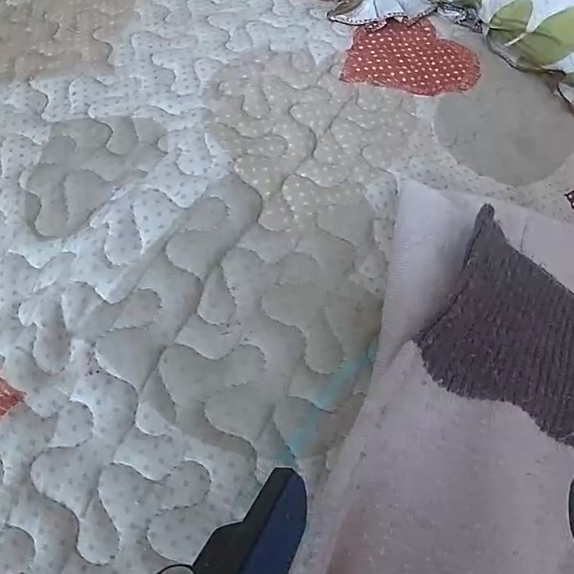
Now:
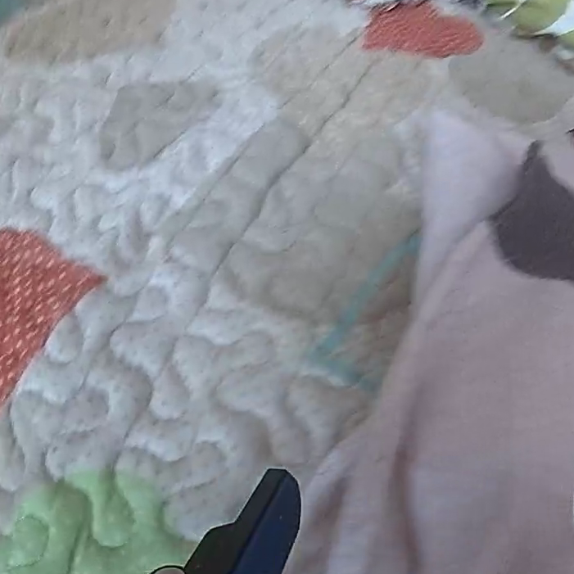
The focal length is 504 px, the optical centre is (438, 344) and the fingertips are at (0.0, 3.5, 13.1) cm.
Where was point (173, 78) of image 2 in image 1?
[115, 113]
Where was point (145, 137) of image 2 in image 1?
[74, 196]
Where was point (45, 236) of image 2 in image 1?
out of view
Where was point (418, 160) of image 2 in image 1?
[388, 236]
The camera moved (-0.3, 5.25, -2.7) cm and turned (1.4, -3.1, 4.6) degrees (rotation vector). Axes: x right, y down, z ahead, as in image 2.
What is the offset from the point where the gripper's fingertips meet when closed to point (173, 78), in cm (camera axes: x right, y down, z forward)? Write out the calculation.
Match in image 1: (115, 113)
Lens distortion: too large to triangulate
Depth by eye ~ 20.9 cm
Right of the camera ~ -13.9 cm
Down from the camera ~ -13.9 cm
Offset = (right, down, depth) - fingertips = (-13.9, -13.9, 20.9) - (0.0, 3.5, 13.1) = (-13.9, -17.4, 7.8) cm
Between the fingers? no
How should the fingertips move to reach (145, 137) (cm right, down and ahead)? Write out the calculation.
Match in image 1: (74, 196)
Lens distortion: too large to triangulate
Depth by eye ~ 18.9 cm
Right of the camera ~ -13.5 cm
Down from the camera ~ -9.5 cm
Offset = (right, down, depth) - fingertips = (-13.5, -9.5, 18.9) - (0.0, 3.5, 13.1) = (-13.5, -13.0, 5.8) cm
Between the fingers? no
